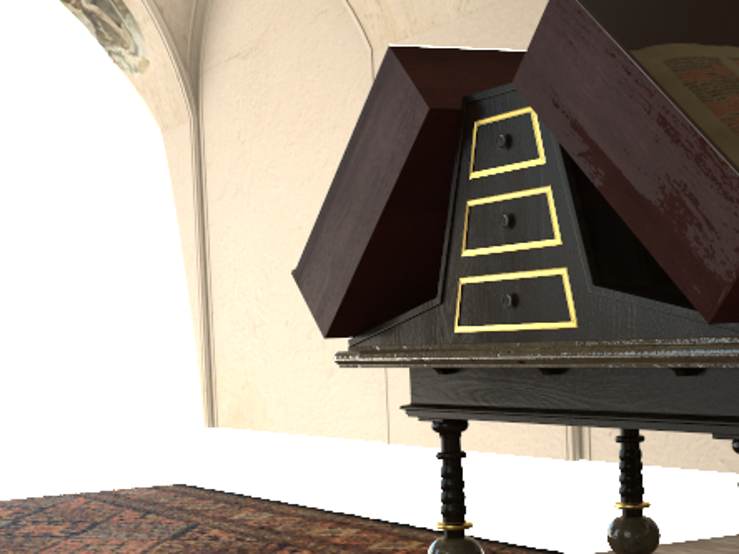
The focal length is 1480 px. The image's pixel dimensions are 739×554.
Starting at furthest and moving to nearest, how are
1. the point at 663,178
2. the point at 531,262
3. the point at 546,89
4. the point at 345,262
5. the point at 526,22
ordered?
1. the point at 526,22
2. the point at 345,262
3. the point at 531,262
4. the point at 546,89
5. the point at 663,178

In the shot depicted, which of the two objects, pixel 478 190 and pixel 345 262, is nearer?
pixel 478 190

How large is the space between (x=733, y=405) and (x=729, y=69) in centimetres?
69

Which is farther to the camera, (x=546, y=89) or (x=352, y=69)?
(x=352, y=69)

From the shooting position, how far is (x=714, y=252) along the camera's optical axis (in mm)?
2871

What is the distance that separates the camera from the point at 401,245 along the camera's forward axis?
4037 mm

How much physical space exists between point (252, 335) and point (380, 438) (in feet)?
10.9

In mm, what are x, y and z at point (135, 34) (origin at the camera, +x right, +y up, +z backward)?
(-3177, 3289, -20143)

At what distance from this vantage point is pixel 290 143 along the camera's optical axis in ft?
58.5

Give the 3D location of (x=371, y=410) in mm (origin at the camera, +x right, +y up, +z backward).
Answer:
(26, -1468, -16293)

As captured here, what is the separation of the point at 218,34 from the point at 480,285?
1626cm

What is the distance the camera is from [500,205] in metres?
3.63

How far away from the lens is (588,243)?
335 cm

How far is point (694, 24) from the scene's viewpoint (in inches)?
130

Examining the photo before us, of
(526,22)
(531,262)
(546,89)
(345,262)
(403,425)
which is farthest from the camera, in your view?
(403,425)

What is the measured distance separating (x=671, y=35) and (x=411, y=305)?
1282 mm

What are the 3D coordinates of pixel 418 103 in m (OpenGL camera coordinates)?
(0.12, 0.43, -3.75)

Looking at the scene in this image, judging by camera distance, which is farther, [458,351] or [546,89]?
[458,351]

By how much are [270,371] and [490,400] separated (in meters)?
14.7

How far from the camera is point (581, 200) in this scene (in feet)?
11.1

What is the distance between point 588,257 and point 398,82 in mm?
779

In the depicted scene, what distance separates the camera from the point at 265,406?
18585 millimetres

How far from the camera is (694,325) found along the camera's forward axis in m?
3.06
